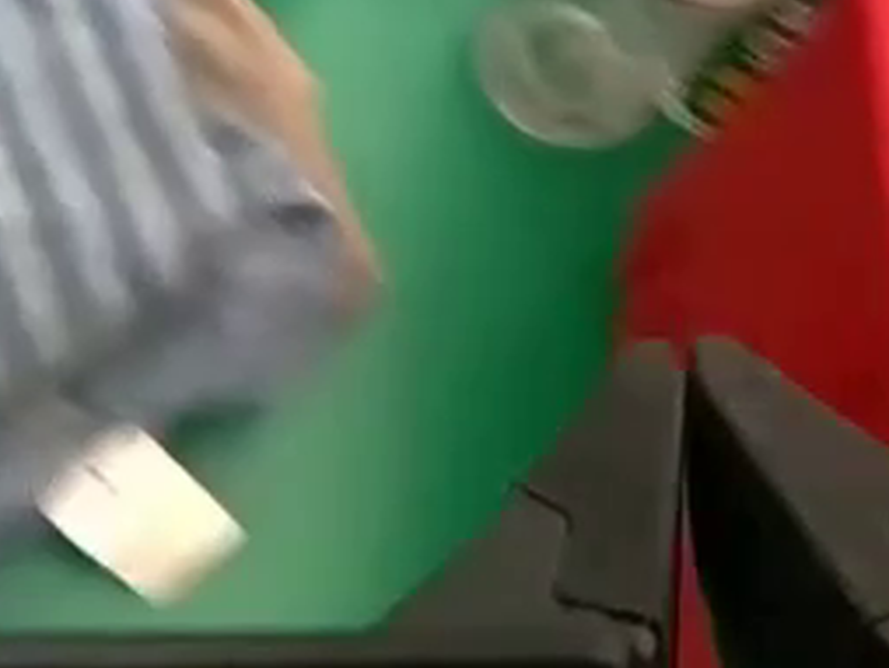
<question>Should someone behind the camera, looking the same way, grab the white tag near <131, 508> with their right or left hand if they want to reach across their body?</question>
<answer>right</answer>
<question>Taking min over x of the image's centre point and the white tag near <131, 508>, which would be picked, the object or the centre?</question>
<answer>the object</answer>
